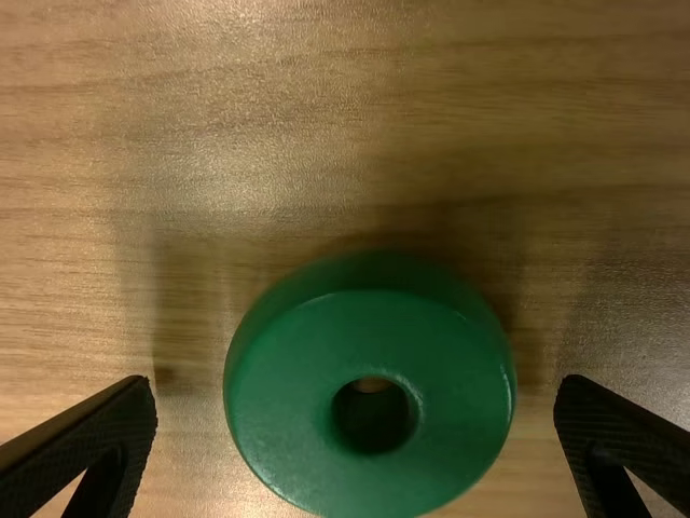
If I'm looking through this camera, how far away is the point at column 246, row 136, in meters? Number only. 0.08
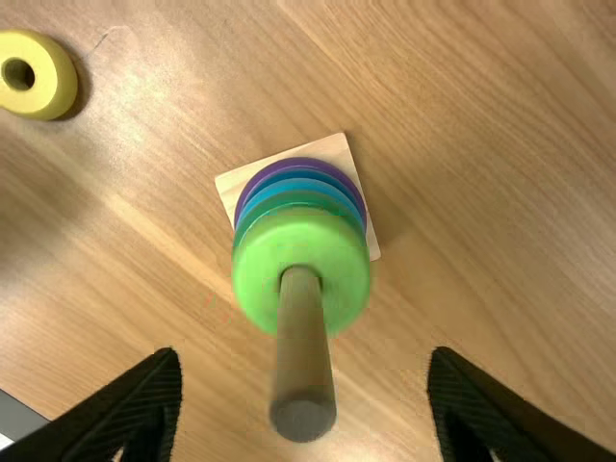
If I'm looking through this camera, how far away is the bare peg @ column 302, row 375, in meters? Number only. 0.08
